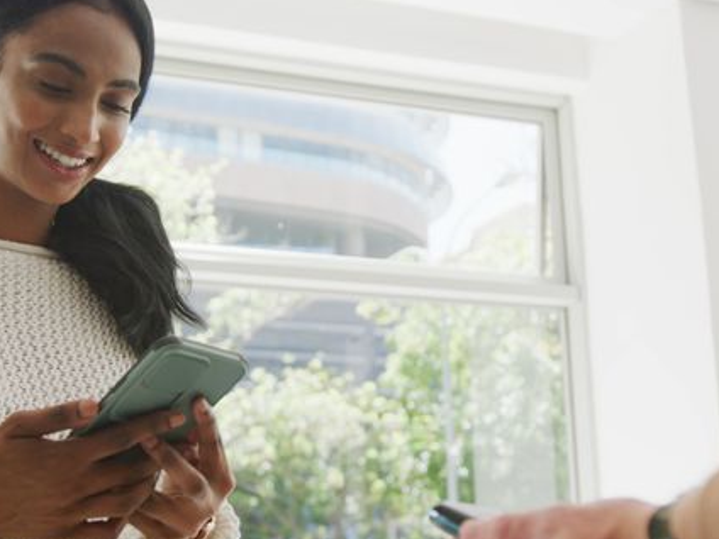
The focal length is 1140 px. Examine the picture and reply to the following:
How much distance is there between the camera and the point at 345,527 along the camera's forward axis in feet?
10.9

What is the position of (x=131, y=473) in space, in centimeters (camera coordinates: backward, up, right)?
(-112, -20, -22)

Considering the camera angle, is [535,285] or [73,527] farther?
[535,285]

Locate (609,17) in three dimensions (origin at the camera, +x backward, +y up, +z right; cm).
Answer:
(-360, 79, 78)

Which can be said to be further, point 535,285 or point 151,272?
point 535,285

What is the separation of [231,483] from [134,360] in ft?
0.83

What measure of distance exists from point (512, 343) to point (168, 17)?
1.48m

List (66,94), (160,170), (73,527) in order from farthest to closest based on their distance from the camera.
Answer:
(160,170), (66,94), (73,527)

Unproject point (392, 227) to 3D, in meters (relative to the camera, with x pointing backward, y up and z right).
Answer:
(-3.57, 0.13, 0.10)

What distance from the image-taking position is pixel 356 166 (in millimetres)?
3531

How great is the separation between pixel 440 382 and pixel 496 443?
27cm

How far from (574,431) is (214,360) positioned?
2774mm

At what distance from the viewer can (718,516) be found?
1.97 feet

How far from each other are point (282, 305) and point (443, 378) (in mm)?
563

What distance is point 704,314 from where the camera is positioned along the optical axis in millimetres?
3271

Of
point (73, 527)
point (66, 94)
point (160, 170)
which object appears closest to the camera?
point (73, 527)

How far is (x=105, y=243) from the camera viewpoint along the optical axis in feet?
4.69

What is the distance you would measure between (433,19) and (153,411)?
8.85 ft

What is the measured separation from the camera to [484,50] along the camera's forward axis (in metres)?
3.65

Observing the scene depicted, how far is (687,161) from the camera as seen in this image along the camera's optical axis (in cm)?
338

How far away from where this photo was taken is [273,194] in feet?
11.2

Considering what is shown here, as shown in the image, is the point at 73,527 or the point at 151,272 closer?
the point at 73,527

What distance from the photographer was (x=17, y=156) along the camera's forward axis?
4.39 feet
